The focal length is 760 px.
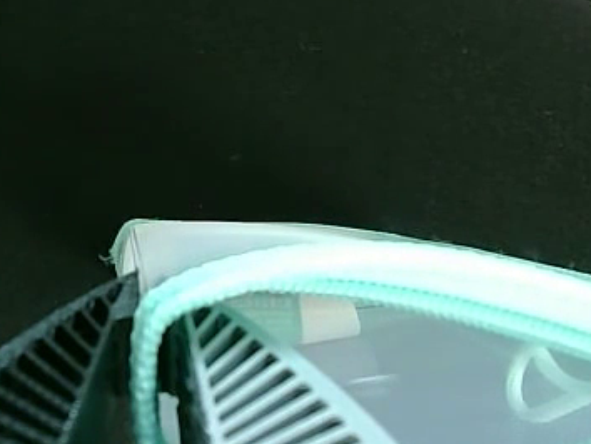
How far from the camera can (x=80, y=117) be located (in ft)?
0.938

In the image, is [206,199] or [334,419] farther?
[206,199]

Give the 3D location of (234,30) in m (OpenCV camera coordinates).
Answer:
(-0.025, -0.080, 0.315)

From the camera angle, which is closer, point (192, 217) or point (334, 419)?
point (334, 419)

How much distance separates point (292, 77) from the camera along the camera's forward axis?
319 mm

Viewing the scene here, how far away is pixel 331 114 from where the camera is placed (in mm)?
322

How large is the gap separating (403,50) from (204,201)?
115 millimetres

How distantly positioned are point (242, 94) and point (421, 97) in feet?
0.263

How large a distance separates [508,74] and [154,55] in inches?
6.32

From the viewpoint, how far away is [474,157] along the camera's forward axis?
0.339 metres

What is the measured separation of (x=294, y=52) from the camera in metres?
0.322

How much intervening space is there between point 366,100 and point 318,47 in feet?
0.101

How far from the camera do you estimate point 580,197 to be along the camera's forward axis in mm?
351

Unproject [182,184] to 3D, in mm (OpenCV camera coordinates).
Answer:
(-44, -15, 293)

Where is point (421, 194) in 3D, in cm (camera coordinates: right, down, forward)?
(5.2, -1.2, 32.7)

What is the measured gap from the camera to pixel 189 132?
29.9cm

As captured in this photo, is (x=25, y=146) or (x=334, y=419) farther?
(x=25, y=146)

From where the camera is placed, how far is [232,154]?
303mm

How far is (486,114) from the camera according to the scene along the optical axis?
34.6 centimetres

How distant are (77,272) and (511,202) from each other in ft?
0.609
